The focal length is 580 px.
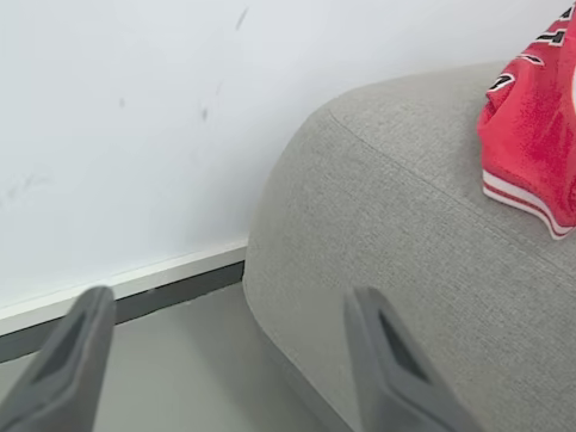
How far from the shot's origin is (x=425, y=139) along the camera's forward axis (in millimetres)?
447

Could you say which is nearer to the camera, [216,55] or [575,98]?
[575,98]

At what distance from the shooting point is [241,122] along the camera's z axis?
62.6 centimetres

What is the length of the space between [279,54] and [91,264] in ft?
0.957

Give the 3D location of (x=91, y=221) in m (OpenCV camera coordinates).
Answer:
(-0.196, 0.005, 0.562)

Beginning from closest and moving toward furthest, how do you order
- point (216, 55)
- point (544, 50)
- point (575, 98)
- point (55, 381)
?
point (55, 381) < point (575, 98) < point (544, 50) < point (216, 55)

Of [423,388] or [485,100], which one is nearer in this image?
[423,388]

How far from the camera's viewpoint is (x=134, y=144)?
1.808ft

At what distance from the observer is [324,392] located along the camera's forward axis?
49.1 centimetres

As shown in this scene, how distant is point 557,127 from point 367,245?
143 mm

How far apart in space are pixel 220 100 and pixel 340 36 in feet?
0.520

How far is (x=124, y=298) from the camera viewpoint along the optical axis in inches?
24.83

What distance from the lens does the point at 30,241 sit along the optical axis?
527 millimetres

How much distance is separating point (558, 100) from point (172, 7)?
31.4 cm

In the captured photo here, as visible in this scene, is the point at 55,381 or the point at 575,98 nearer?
the point at 55,381

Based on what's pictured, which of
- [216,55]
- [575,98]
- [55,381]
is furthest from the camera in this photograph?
[216,55]

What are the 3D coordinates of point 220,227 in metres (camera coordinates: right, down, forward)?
(-0.081, 0.014, 0.686)

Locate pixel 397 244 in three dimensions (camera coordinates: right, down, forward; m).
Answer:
(0.078, 0.021, 0.422)

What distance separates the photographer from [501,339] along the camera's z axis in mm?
369

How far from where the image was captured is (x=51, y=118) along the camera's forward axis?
484 millimetres

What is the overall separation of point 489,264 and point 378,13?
1.278 feet

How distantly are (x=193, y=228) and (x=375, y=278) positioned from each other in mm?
287

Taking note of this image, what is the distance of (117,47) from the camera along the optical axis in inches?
19.44
